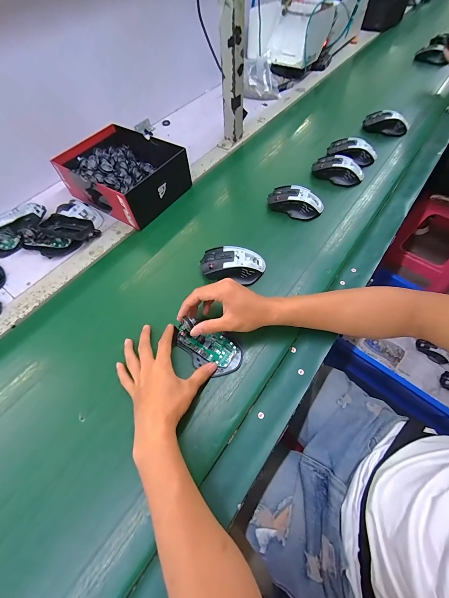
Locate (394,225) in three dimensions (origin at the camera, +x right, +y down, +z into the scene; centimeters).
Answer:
(34.6, -15.0, 52.2)

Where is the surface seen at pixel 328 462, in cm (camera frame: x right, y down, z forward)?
(18.2, 28.6, 45.0)

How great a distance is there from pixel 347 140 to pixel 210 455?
730 mm

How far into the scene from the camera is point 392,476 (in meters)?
0.37

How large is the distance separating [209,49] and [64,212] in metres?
0.63

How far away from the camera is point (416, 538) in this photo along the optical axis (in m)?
0.30

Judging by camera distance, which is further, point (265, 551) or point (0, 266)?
point (0, 266)

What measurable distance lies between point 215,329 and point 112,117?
3.504 ft

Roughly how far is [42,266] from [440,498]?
715 millimetres

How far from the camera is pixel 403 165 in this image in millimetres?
611

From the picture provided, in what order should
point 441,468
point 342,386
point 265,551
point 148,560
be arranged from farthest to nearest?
1. point 342,386
2. point 265,551
3. point 441,468
4. point 148,560

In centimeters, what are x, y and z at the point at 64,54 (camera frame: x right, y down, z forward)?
(-51.1, -78.4, 82.3)

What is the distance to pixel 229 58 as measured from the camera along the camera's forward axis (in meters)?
0.56

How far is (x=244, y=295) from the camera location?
1.195 feet

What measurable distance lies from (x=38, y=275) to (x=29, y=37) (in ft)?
2.74

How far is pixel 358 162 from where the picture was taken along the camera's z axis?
61.1cm

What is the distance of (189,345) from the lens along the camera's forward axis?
0.40 m

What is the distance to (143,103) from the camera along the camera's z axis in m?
0.94

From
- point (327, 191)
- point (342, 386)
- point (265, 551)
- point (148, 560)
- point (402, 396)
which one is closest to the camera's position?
point (148, 560)

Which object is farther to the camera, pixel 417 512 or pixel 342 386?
pixel 342 386

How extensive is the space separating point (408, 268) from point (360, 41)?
1010mm

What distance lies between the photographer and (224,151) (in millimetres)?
690

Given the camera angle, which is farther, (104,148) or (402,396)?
(402,396)
